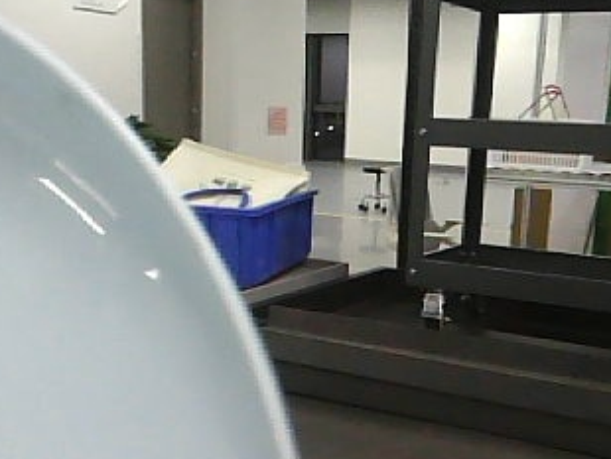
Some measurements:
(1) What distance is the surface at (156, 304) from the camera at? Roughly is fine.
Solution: 148 millimeters
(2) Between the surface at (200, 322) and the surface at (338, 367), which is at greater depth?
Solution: The surface at (338, 367)
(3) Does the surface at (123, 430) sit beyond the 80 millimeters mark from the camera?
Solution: Yes
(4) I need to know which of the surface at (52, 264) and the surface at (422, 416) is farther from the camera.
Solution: The surface at (422, 416)
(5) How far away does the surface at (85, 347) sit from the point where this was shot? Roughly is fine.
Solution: 152 millimeters
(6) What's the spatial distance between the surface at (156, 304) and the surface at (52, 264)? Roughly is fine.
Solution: 21 millimeters
